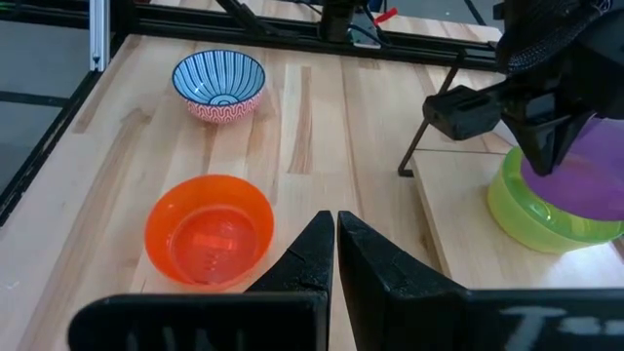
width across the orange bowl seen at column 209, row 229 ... 118 mm.
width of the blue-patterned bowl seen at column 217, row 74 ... 114 mm.
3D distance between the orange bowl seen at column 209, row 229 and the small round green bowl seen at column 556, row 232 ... 336 mm.
